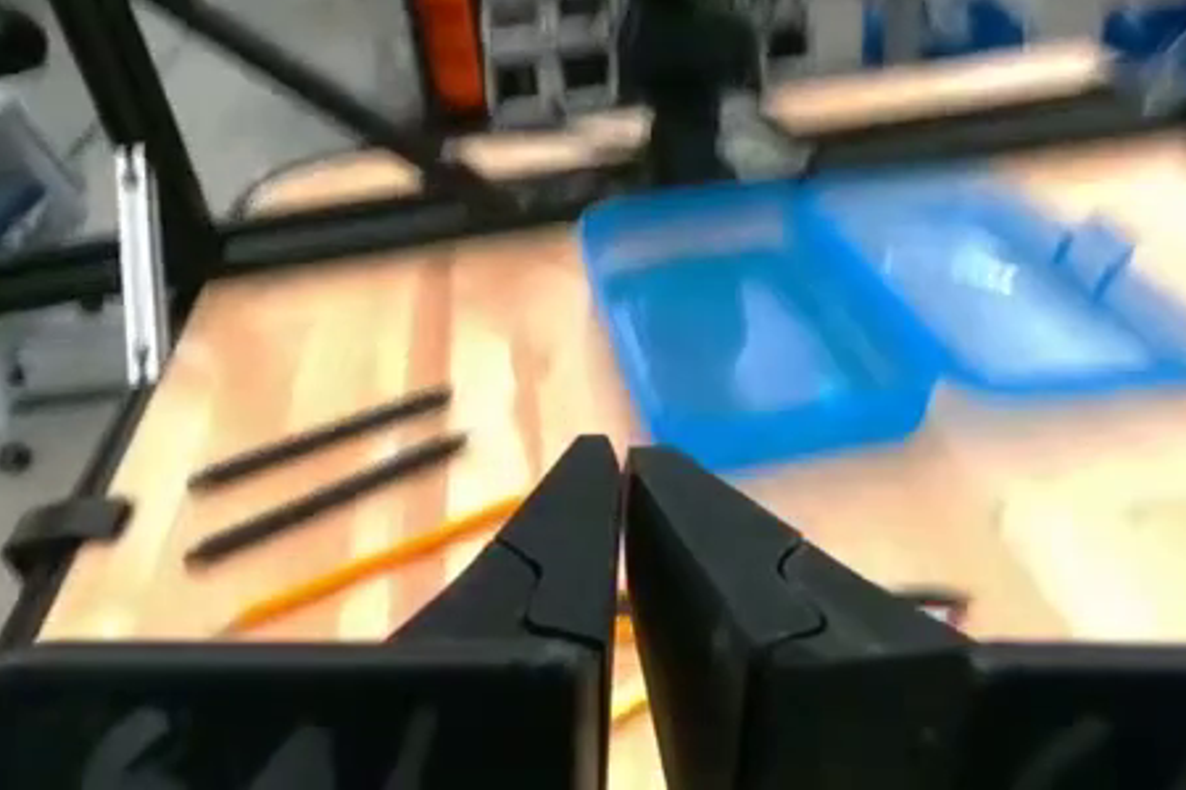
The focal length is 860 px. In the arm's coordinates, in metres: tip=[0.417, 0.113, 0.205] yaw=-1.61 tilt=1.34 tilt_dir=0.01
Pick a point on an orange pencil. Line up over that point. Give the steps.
Orange pencil: at (280, 604)
Where the gripper would land: below the image
Gap right in the image: about -0.158 m
Gap up in the image: about 0.154 m
Image right, in the arm's axes = (cos(yaw), sin(yaw)) = (cos(-1.61), sin(-1.61)) = (-0.039, -0.999)
Image up, in the arm's axes = (-sin(yaw), cos(yaw)) = (0.999, -0.039)
Move = gap right * image right + gap up * image up = -0.158 * (-0.039, -0.999) + 0.154 * (0.999, -0.039) = (0.160, 0.152) m
New position = tip + move = (0.417, 0.113) + (0.160, 0.152) = (0.577, 0.265) m
Length of the move = sqrt(0.160^2 + 0.152^2) = 0.221 m
Lined up before moving (within 0.02 m)? 0.221 >= 0.02, so no
